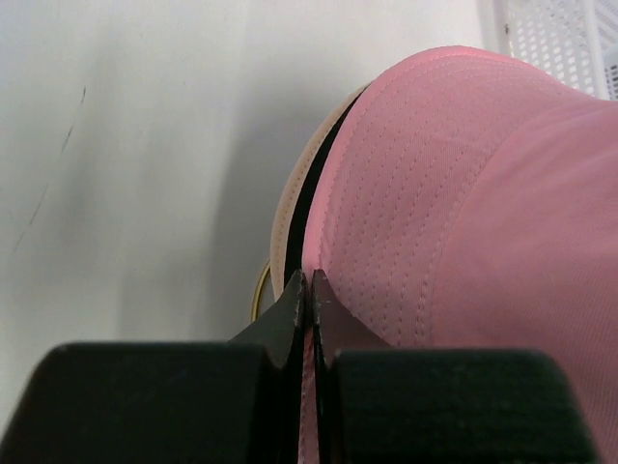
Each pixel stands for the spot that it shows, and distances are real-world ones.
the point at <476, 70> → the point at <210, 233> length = 173 mm
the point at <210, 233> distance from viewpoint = 239 mm
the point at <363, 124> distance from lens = 160 mm
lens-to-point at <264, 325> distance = 93 mm
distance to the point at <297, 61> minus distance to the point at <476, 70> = 121 mm
